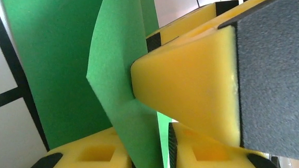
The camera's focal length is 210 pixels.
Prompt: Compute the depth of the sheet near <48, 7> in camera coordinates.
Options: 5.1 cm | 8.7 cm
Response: 8.7 cm

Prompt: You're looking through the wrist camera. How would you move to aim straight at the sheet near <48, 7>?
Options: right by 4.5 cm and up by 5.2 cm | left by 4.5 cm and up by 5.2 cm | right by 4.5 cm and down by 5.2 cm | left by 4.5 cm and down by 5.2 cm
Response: left by 4.5 cm and up by 5.2 cm

